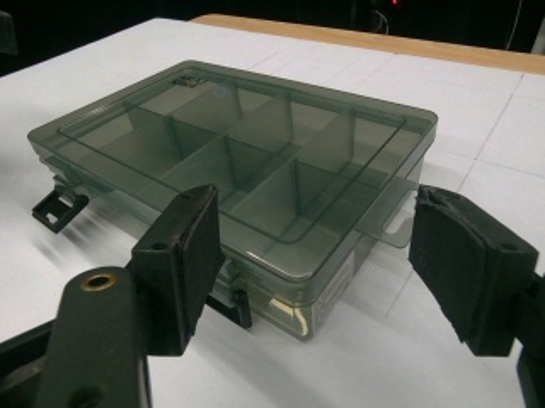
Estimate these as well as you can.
Depth of the spot at pixel <273, 131> from the viewer?
It's roughly 23.8 cm from the lens.

Which is further off, the spot at pixel <247, 237> or the spot at pixel <411, 133>?
The spot at pixel <411, 133> sits farther back.

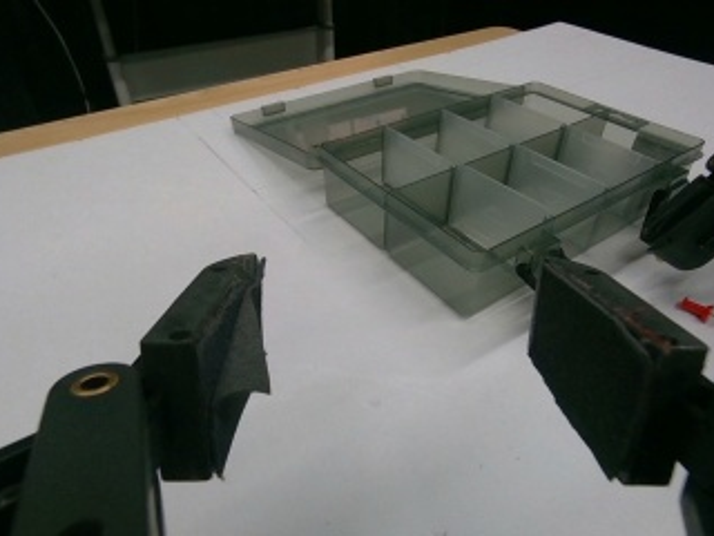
Depth of the spot at pixel <547, 349> from the viewer?
It's roughly 9.5 cm from the lens.

Which is further off, the spot at pixel <686, 41> or the spot at pixel <520, 429>?
The spot at pixel <686, 41> sits farther back.

